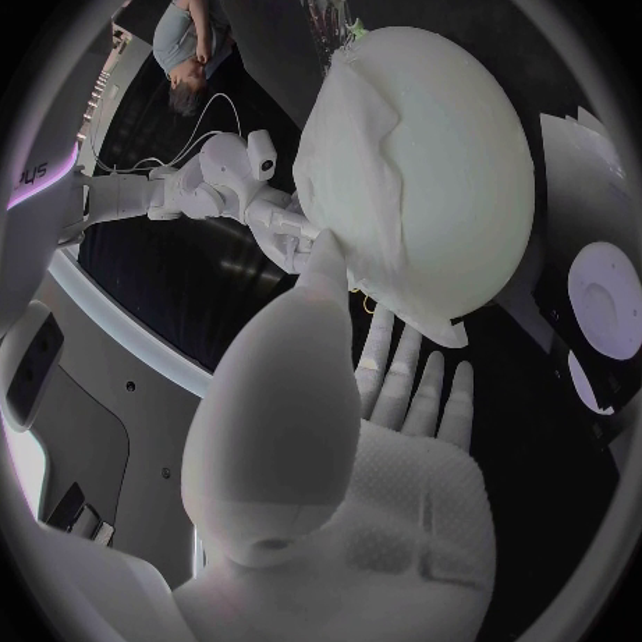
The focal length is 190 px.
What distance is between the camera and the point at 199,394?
1398 millimetres

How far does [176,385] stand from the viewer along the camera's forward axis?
1.247 metres

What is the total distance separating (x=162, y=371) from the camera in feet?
3.907

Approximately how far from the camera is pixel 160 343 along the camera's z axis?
4.113ft
